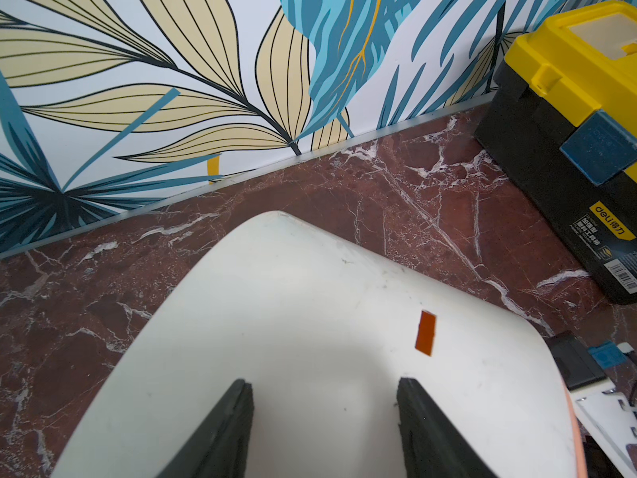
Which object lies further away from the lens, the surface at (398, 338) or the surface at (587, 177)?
surface at (587, 177)
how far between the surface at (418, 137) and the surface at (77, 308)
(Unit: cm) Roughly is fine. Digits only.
59
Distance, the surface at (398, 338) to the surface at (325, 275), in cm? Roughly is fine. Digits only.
4
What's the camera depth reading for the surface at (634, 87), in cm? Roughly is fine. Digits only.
28
